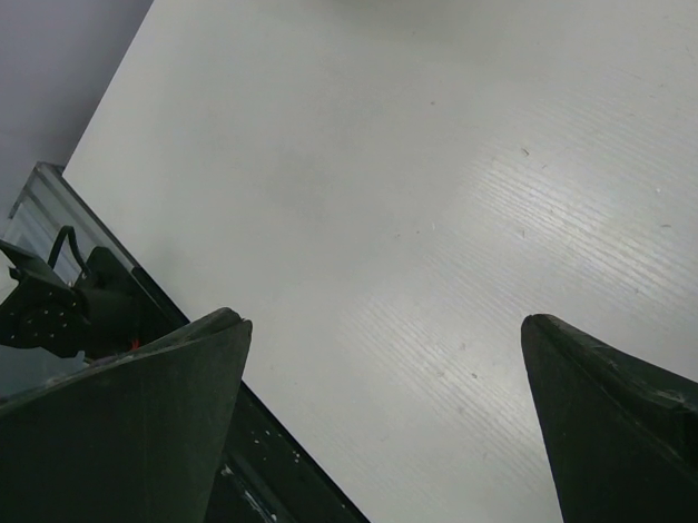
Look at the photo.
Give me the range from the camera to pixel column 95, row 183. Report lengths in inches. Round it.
About 24 in from the camera.
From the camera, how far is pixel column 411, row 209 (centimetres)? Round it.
I'd estimate 39 cm.
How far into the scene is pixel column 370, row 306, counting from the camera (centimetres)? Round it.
Roughly 40 cm.
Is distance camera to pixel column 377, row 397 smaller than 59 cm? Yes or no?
yes
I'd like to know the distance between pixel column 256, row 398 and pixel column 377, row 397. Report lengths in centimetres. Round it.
Roughly 12 cm in a straight line.
